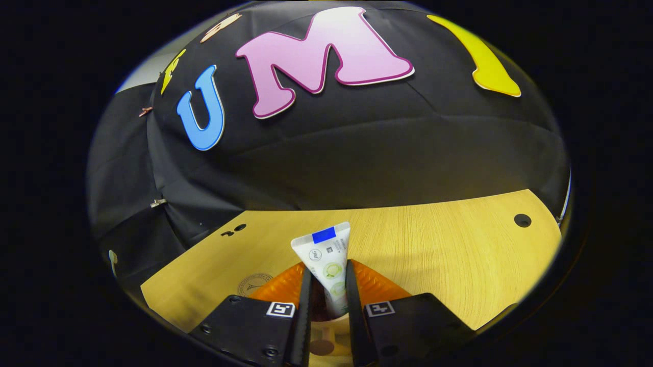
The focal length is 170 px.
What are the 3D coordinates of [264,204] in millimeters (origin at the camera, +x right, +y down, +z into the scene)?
(-235, 71, 580)

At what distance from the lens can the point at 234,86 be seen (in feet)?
0.99

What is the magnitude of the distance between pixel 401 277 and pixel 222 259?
44.6 cm

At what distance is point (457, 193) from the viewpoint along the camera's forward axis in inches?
11.59

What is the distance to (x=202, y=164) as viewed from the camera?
0.53 meters

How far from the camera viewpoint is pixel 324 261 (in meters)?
0.11

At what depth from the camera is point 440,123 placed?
9.16 inches

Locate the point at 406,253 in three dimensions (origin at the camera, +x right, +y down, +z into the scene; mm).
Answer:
(129, 121, 224)

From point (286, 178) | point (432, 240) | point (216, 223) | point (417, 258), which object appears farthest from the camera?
point (216, 223)

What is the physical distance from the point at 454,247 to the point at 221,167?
693 mm

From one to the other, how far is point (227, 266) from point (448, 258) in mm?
470

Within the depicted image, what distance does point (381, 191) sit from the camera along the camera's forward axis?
36.8 cm

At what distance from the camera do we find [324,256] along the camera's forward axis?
112 mm

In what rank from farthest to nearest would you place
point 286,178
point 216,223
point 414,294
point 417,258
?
point 216,223 > point 286,178 > point 417,258 > point 414,294

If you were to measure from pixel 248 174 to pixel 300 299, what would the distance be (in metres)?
0.49

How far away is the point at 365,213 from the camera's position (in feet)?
1.29

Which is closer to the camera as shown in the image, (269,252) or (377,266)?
(377,266)

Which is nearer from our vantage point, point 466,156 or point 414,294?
point 414,294

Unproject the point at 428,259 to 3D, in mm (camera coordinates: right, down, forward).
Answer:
(154, 123, 193)

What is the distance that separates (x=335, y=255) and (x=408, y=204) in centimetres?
31.5

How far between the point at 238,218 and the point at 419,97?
79.5cm

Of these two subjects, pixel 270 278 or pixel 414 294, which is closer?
pixel 414 294

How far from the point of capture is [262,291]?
0.262 feet
